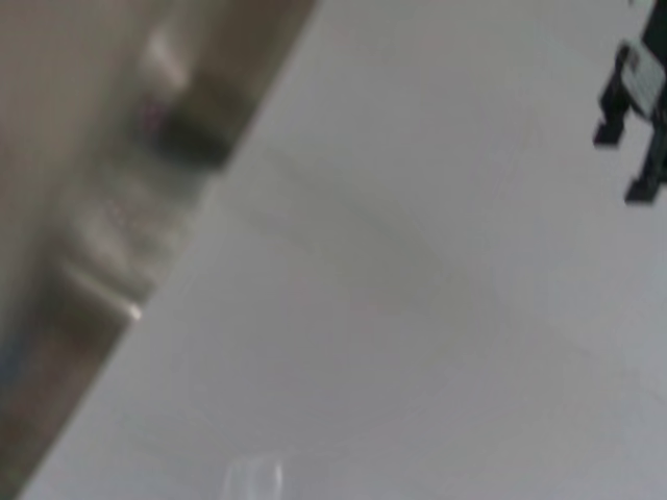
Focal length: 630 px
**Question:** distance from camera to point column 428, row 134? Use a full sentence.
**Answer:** The z-distance from the camera to point column 428, row 134 is 16.5in.

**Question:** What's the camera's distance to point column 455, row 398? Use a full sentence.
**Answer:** Looking through the camera, point column 455, row 398 is about 16.6in away.

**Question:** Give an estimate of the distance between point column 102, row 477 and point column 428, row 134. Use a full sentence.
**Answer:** The real-world distance between point column 102, row 477 and point column 428, row 134 is approximately 11.2in.

